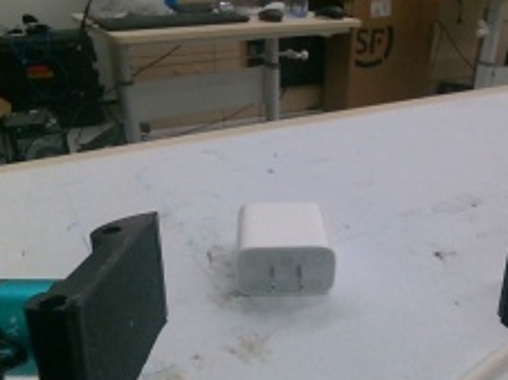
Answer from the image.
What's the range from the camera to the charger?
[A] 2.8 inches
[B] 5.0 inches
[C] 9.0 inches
C
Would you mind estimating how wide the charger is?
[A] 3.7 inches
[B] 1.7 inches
B
